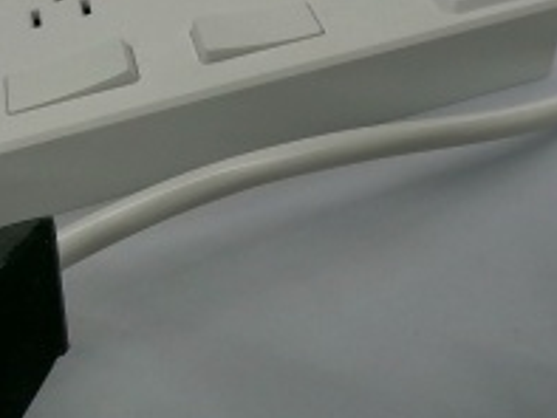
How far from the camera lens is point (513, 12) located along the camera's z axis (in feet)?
0.47

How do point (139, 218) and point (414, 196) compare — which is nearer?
point (139, 218)

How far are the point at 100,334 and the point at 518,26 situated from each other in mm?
120

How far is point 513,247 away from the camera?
135 mm

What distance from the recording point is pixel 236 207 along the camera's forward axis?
0.479 feet

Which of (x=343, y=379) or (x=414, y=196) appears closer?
(x=343, y=379)

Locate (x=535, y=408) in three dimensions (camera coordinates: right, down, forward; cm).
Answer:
(4.8, 3.7, 11.5)

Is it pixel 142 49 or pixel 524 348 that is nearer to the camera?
pixel 524 348

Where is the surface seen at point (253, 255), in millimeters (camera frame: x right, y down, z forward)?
(-6, 10, 138)

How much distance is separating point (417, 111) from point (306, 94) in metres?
0.03

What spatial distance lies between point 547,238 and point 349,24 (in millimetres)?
67

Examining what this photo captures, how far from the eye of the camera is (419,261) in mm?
135

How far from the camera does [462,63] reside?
0.496 feet

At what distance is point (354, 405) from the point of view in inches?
4.61

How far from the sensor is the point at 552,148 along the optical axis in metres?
0.15

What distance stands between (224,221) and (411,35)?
6.1 centimetres

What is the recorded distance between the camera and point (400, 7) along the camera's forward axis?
147mm

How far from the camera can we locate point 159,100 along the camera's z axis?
133mm

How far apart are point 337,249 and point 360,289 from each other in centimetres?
1.1

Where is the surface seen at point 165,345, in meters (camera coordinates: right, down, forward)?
(-0.023, 0.028, 0.127)

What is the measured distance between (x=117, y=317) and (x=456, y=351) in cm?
7.0
